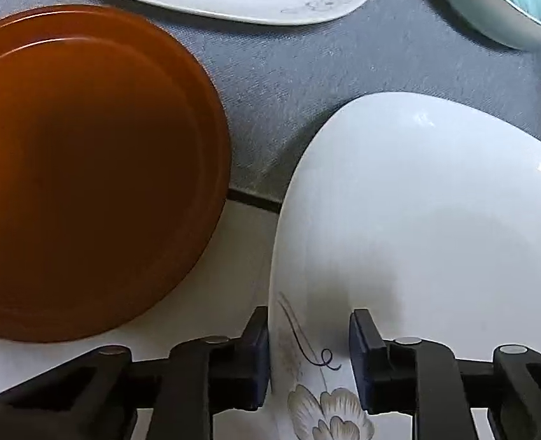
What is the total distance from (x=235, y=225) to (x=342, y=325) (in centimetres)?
6.5

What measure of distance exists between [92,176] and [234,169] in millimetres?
59

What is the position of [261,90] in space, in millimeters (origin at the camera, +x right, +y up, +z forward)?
(-5, 59, 213)

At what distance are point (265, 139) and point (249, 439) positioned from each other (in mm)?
123

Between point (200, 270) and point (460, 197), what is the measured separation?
112mm

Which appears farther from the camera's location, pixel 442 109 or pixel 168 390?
pixel 442 109

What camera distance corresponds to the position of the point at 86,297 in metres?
0.17

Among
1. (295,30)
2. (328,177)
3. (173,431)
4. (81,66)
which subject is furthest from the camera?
(295,30)

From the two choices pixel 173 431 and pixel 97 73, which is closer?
pixel 173 431

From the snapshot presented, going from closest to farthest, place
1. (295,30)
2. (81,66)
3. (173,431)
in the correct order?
1. (173,431)
2. (81,66)
3. (295,30)

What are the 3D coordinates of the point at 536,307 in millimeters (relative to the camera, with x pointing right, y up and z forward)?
(116, -39, 184)

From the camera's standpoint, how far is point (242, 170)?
20.0 cm

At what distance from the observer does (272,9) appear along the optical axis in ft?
0.64

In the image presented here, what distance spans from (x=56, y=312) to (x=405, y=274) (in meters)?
0.13

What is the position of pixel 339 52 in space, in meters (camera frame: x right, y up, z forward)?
(0.034, 0.085, 0.230)

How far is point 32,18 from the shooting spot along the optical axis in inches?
7.09

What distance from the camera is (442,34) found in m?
0.25

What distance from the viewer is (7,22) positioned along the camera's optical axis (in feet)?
0.58

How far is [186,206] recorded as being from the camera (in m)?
0.18

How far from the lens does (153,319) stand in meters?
0.18

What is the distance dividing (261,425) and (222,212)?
0.279 ft

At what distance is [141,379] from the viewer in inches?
3.58

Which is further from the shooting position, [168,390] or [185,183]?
[185,183]
